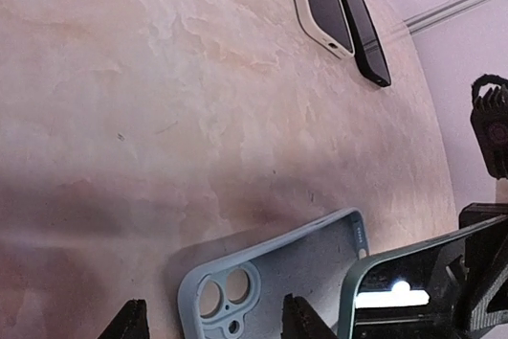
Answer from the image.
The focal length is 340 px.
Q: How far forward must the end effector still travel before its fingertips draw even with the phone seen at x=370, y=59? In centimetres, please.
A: 26.7 centimetres.
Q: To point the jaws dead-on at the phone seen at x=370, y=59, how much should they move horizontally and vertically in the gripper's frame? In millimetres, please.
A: It's 168 millimetres right and 27 millimetres up in the gripper's frame.
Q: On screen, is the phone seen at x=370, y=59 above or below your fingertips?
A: In the photo, the phone seen at x=370, y=59 is above the fingertips.
